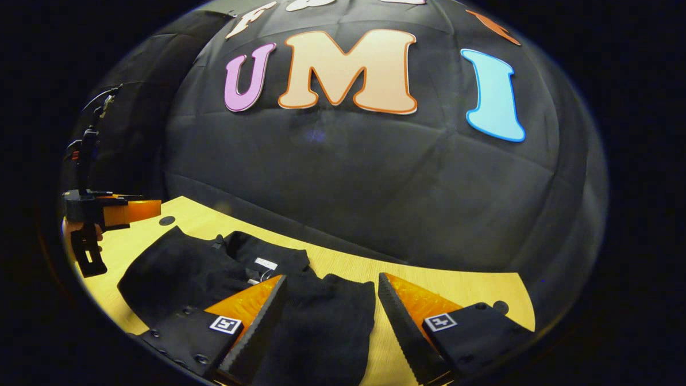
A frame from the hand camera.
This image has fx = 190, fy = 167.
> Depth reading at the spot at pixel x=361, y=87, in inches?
The camera is 15.4 inches from the spot at pixel x=361, y=87.
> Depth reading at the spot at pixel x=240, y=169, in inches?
The camera is 22.2 inches from the spot at pixel x=240, y=169.
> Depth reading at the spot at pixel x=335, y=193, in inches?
The camera is 18.9 inches from the spot at pixel x=335, y=193.
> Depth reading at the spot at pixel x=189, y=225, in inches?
The camera is 13.1 inches from the spot at pixel x=189, y=225.
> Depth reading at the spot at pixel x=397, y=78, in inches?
The camera is 14.1 inches from the spot at pixel x=397, y=78.
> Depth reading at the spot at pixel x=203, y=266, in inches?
The camera is 8.3 inches from the spot at pixel x=203, y=266.
